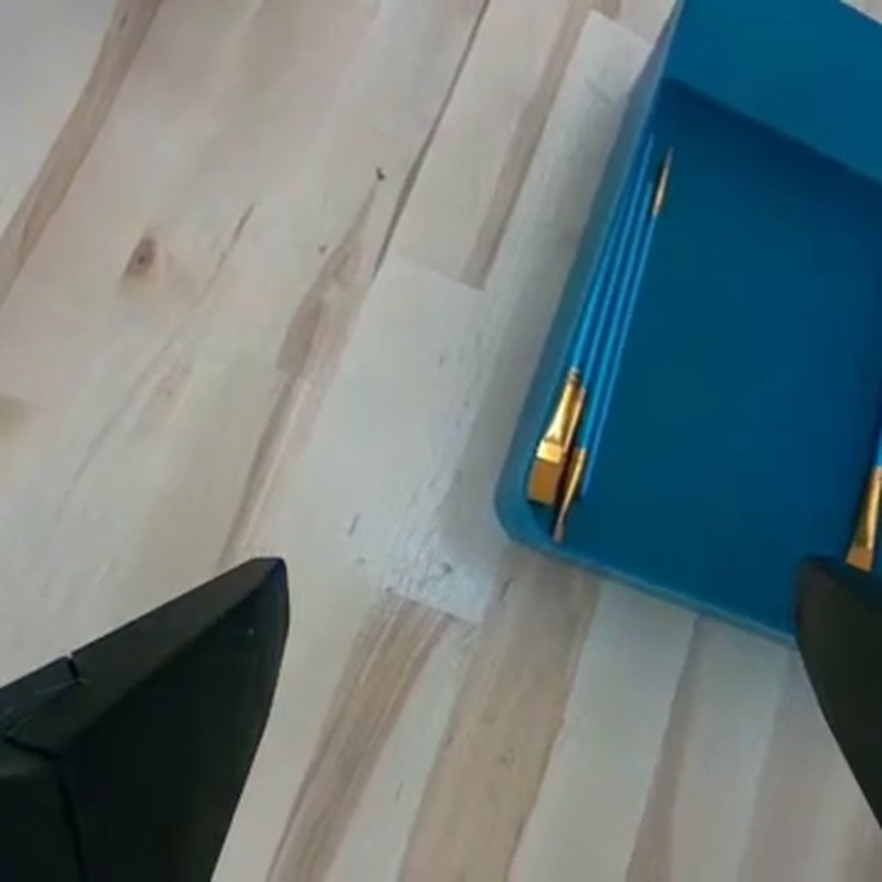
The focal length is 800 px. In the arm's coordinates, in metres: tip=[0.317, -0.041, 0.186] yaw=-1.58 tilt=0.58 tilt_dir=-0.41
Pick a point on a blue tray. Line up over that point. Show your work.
Blue tray: at (848, 148)
Where the gripper would land: (372, 592)
Gap right in the image ≈ 0.224 m
Gap up in the image ≈ 0.209 m
Image right, in the arm's axes = (cos(yaw), sin(yaw)) = (cos(-1.58), sin(-1.58)) = (-0.009, -1.000)
Image up, in the arm's axes = (-sin(yaw), cos(yaw)) = (1.000, -0.009)
Move = gap right * image right + gap up * image up = 0.224 * (-0.009, -1.000) + 0.209 * (1.000, -0.009) = (0.207, -0.226) m
Target = tip + move = (0.317, -0.041) + (0.207, -0.226) = (0.524, -0.267) m
Distance to move = sqrt(0.207^2 + (-0.226)^2) = 0.306 m
Lined up before moving (within 0.02 m)? 0.306 >= 0.02, so no
